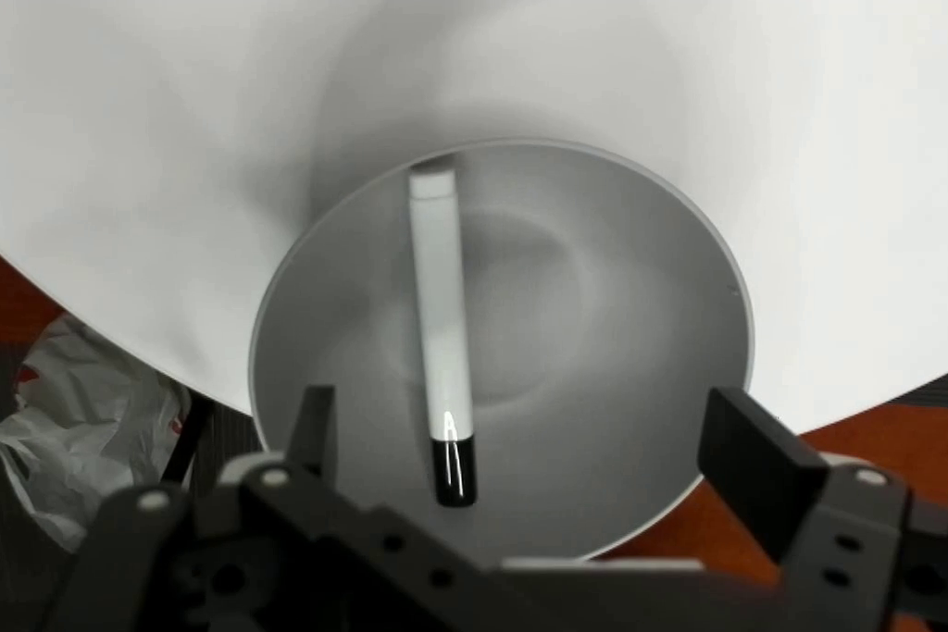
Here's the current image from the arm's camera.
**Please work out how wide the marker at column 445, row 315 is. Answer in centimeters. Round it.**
2 centimeters.

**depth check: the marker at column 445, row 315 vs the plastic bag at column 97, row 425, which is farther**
The plastic bag.

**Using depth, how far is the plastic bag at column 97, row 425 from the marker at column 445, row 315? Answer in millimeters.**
795 millimeters.

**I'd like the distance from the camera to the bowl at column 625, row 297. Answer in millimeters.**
273 millimeters.

